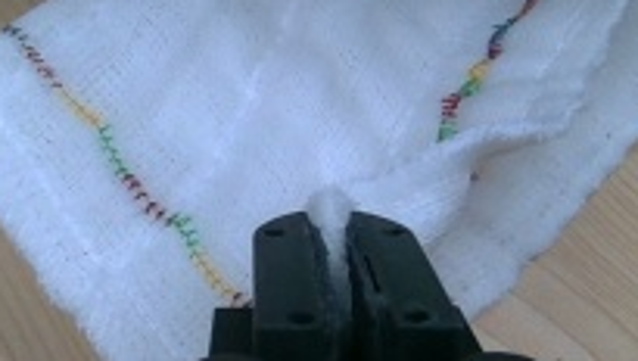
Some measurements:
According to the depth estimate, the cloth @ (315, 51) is 18.3 cm from the camera.
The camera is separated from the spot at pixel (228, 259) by 14.1 cm.
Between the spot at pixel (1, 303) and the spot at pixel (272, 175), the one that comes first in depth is the spot at pixel (1, 303).
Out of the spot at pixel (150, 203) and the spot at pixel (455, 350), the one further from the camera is the spot at pixel (150, 203).
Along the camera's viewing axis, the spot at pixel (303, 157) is 16.6 cm out.
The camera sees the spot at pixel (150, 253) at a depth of 13.9 cm.
